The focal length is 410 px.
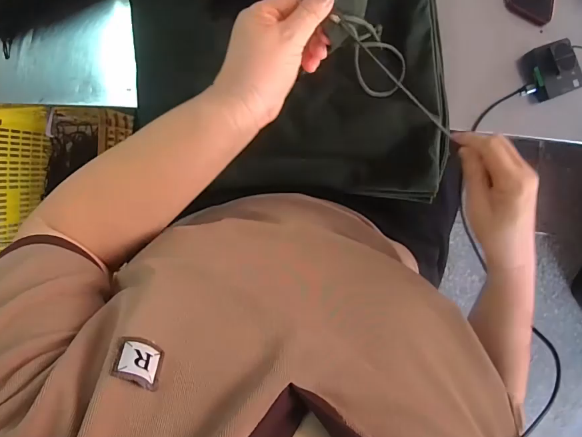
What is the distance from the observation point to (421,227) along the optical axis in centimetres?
51.5

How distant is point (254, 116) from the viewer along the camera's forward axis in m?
0.313

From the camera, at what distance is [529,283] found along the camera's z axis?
1.155 feet

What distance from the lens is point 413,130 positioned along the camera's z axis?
0.452 metres

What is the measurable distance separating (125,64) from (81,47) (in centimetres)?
9.0

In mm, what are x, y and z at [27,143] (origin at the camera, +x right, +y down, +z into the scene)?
(-802, -204, 1046)

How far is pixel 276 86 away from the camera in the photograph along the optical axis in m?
0.307

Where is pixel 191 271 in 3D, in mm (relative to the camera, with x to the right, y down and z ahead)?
(-66, 36, 269)

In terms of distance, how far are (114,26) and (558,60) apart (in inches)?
25.32

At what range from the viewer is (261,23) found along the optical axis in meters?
0.296

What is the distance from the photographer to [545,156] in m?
1.038

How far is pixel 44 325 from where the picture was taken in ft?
0.648

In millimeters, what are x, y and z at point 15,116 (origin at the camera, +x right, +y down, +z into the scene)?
(-764, -264, 927)

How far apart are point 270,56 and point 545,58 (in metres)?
0.397

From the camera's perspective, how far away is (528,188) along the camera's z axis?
0.314 metres
